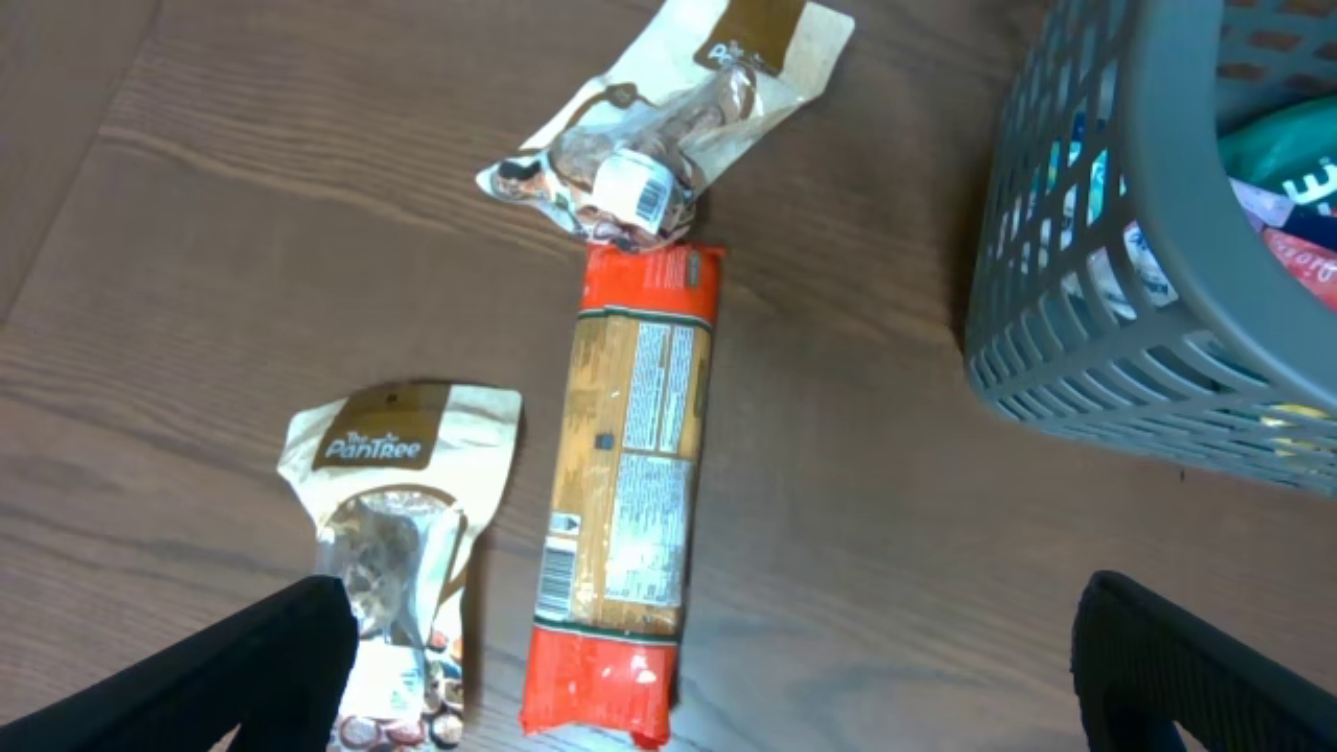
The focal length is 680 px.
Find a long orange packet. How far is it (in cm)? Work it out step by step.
Location: (634, 416)
Edges: (554, 483), (691, 498)
Size in pixels = √((691 − 554)² + (498 − 483)²) = 138 px
Physical size ≈ 8.0 cm
Depth = focal length × physical size / size in pixels = 680 × 8.0 / 138 = 39.4 cm
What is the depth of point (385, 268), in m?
0.459
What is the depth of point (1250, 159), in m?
0.357
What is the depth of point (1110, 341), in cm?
22.3
